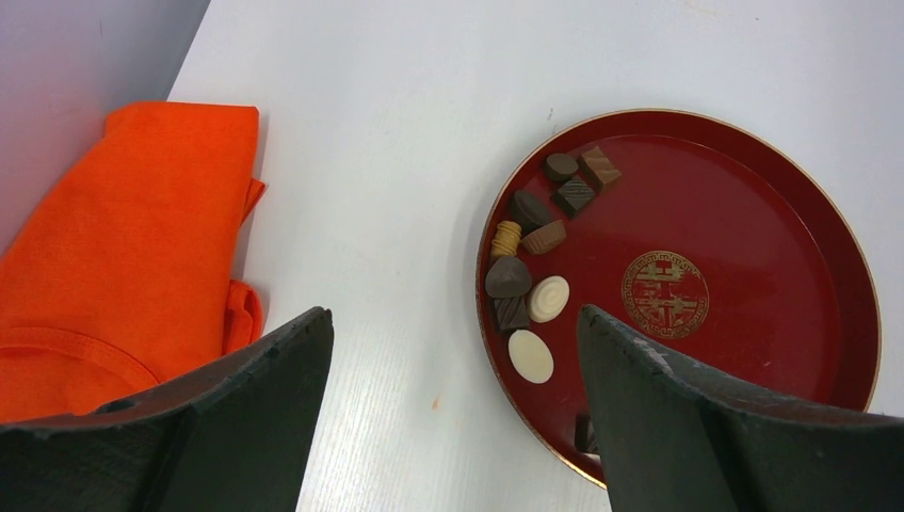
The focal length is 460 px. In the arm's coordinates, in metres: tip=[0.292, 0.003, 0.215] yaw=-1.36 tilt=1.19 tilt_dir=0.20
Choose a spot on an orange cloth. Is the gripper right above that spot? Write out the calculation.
Orange cloth: pixel (127, 309)
Where the gripper would land: (449, 364)
Error right in the picture ≈ -0.229 m
Error up in the picture ≈ 0.036 m
Picture right, in the arm's axes = (cos(yaw), sin(yaw)) = (cos(-1.36), sin(-1.36)) = (0.209, -0.978)
Picture up, in the arm's axes = (-sin(yaw), cos(yaw)) = (0.978, 0.209)
Move = error right × picture right + error up × picture up = -0.229 × (0.209, -0.978) + 0.036 × (0.978, 0.209) = (-0.013, 0.231) m
New position = tip + move = (0.292, 0.003) + (-0.013, 0.231) = (0.279, 0.234) m
Length of the move = √((-0.013)² + 0.231²) = 0.231 m
Lined up (within 0.02 m)? 0.231 ≥ 0.02, so no
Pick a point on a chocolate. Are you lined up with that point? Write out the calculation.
Chocolate: pixel (510, 282)
Where the gripper would land: (449, 364)
Error right in the picture ≈ 0.044 m
Error up in the picture ≈ 0.057 m
Picture right, in the arm's axes = (cos(yaw), sin(yaw)) = (cos(-1.36), sin(-1.36)) = (0.209, -0.978)
Picture up, in the arm's axes = (-sin(yaw), cos(yaw)) = (0.978, 0.209)
Move = error right × picture right + error up × picture up = 0.044 × (0.209, -0.978) + 0.057 × (0.978, 0.209) = (0.065, -0.031) m
New position = tip + move = (0.292, 0.003) + (0.065, -0.031) = (0.357, -0.028) m
Length of the move = √(0.065² + (-0.031)²) = 0.072 m
Lined up (within 0.02 m)? 0.072 ≥ 0.02, so no
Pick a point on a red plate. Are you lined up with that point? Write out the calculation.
Red plate: pixel (713, 216)
Where the gripper would land: (449, 364)
Error right in the picture ≈ 0.220 m
Error up in the picture ≈ 0.120 m
Picture right, in the arm's axes = (cos(yaw), sin(yaw)) = (cos(-1.36), sin(-1.36)) = (0.209, -0.978)
Picture up, in the arm's axes = (-sin(yaw), cos(yaw)) = (0.978, 0.209)
Move = error right × picture right + error up × picture up = 0.220 × (0.209, -0.978) + 0.120 × (0.978, 0.209) = (0.163, -0.190) m
New position = tip + move = (0.292, 0.003) + (0.163, -0.190) = (0.455, -0.187) m
Length of the move = √(0.163² + (-0.190)²) = 0.250 m
Lined up (within 0.02 m)? 0.250 ≥ 0.02, so no
